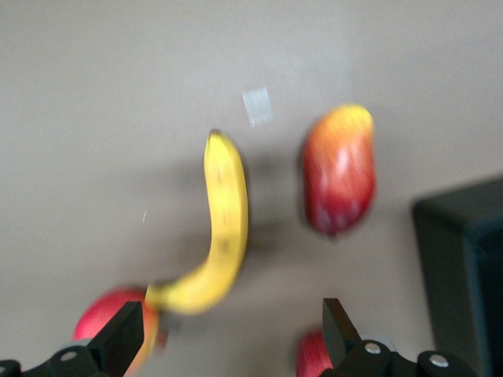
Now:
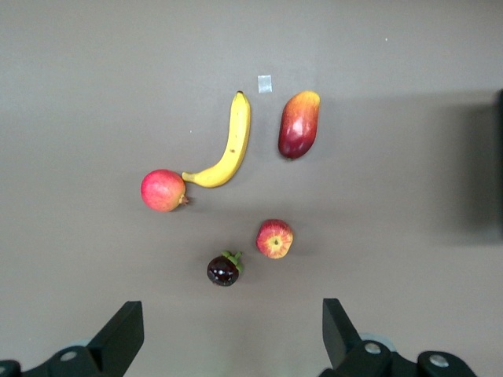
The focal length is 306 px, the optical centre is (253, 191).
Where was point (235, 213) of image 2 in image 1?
[252, 328]
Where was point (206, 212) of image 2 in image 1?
[204, 336]
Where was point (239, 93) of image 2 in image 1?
[213, 135]
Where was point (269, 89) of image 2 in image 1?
[269, 114]
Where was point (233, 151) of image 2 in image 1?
[224, 248]
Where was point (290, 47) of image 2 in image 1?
[292, 25]
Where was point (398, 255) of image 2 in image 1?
out of view
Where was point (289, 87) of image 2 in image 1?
[305, 102]
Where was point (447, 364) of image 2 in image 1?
on the gripper
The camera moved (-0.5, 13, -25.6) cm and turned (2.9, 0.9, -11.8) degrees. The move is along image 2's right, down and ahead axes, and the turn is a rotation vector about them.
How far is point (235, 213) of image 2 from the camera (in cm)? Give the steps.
Match in image 1: (252, 328)
Lens distortion: small
Corrected for the turn = (252, 328) rotated by (-2.9, -0.9, 11.8) degrees = (217, 343)
Disparity in y = 343 - 213 = 130 px
Pixels from centre = 343 - 191 = 152 px
Depth = (focal length * move down - pixels from centre * move ahead) / disparity = (306 * 13 - 152 * (-25.6)) / 130 = (3978 - (-3891.2)) / 130 = 7869.2 / 130 = 60.5 cm
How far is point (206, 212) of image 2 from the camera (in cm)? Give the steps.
Match in image 1: (204, 336)
Lens distortion: small
Corrected for the turn = (204, 336) rotated by (-2.9, -0.9, 11.8) degrees = (167, 342)
Disparity in y = 342 - 212 = 130 px
Pixels from centre = 342 - 191 = 151 px
Depth = (focal length * move down - pixels from centre * move ahead) / disparity = (306 * 13 - 151 * (-25.6)) / 130 = (3978 - (-3865.6)) / 130 = 7843.6 / 130 = 60.3 cm
